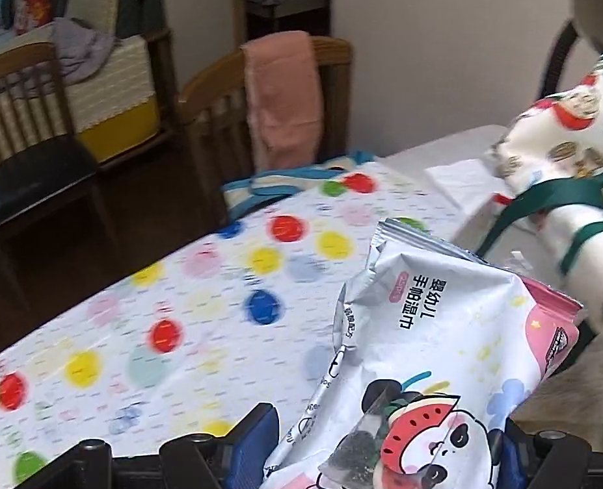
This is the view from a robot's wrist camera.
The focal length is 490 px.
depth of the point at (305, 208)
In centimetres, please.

61.5

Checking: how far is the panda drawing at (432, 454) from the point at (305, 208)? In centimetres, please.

51.2

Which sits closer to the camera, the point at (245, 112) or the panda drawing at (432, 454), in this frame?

panda drawing at (432, 454)

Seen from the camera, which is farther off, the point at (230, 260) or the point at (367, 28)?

point at (367, 28)

